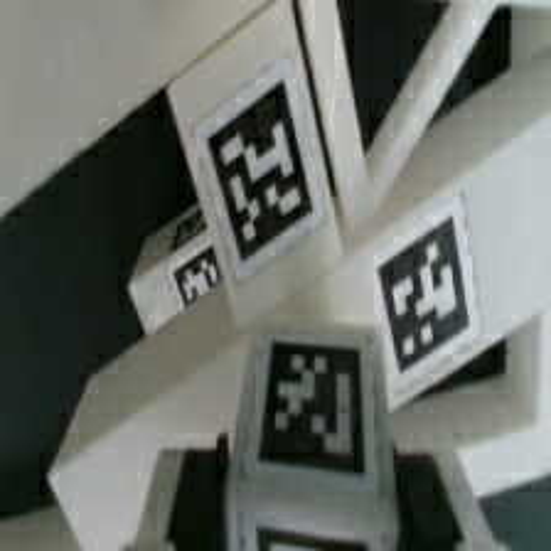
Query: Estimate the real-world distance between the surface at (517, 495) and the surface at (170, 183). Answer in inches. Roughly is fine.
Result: 9
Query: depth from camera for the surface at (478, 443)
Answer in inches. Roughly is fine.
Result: 8
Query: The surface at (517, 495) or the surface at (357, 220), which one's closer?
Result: surface at (357, 220)
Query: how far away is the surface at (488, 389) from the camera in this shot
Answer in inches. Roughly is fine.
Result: 8
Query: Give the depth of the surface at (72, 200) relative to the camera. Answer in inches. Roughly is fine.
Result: 8
